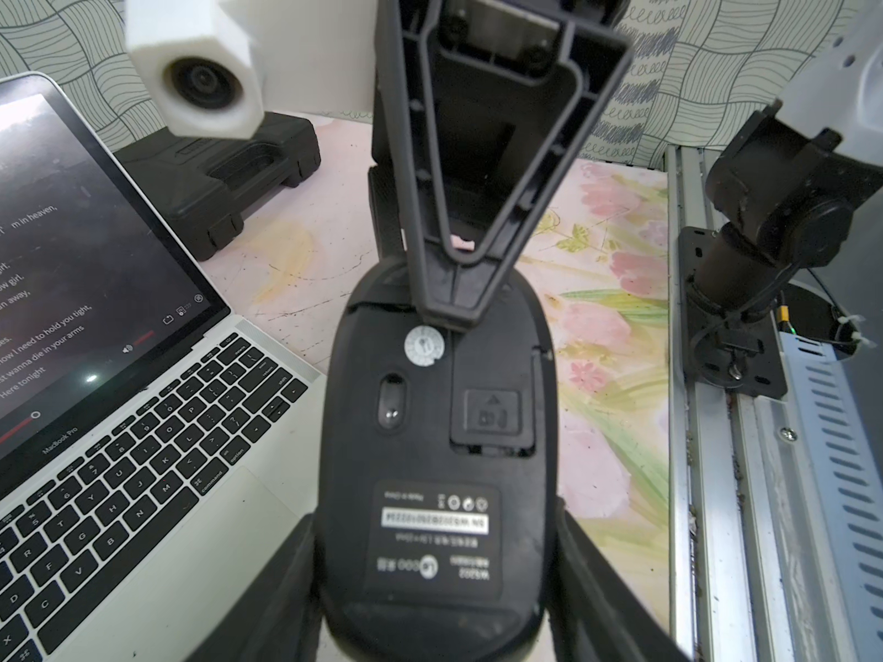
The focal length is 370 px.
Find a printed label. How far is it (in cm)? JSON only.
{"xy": [434, 518], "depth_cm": 7.9}
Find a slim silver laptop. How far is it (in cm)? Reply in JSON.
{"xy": [150, 515], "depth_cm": 24.7}
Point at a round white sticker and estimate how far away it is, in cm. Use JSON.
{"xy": [423, 345], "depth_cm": 9.3}
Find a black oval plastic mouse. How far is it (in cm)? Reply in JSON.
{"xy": [426, 401], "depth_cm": 8.8}
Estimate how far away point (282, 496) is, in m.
0.252
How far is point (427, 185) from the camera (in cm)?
8.6
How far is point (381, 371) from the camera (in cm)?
9.1
